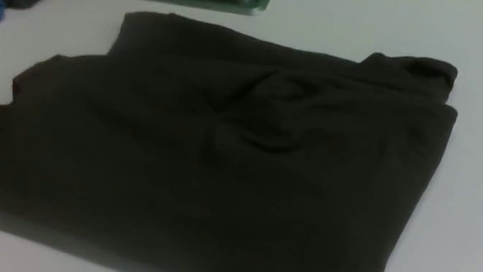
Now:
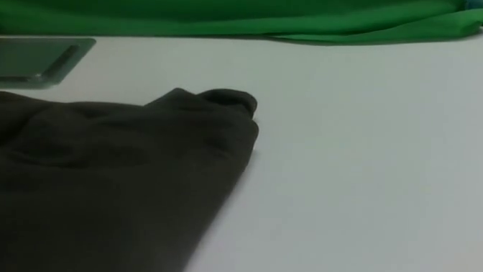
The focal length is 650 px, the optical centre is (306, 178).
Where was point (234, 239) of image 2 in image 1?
[429, 246]
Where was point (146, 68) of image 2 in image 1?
out of view
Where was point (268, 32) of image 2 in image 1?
out of view
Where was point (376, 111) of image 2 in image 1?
out of view
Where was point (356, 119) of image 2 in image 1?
out of view
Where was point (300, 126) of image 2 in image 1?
out of view
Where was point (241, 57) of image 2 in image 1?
out of view
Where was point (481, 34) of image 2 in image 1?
out of view
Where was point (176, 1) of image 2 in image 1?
out of view
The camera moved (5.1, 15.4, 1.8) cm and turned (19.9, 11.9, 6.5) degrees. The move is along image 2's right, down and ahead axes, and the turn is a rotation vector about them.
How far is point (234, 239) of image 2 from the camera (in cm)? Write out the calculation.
In image 1: (429, 246)
Lens distortion: small
With the camera's turn undone = (429, 246) rotated by (-19.9, -11.9, -6.5) degrees = (318, 481)
Shift in y = 481 − 239 = 242 px
Pixels from centre = 481 − 178 = 303 px
Depth = (focal length × move down − pixels from centre × move ahead) ÷ shift = (650 × 15.4 − 303 × 1.8) ÷ 242 = (10010 − 545.4) ÷ 242 = 9464.6 ÷ 242 = 39.1 cm
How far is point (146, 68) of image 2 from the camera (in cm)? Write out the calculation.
In image 1: out of view, so can't triangulate
Depth ≈ 62.2 cm
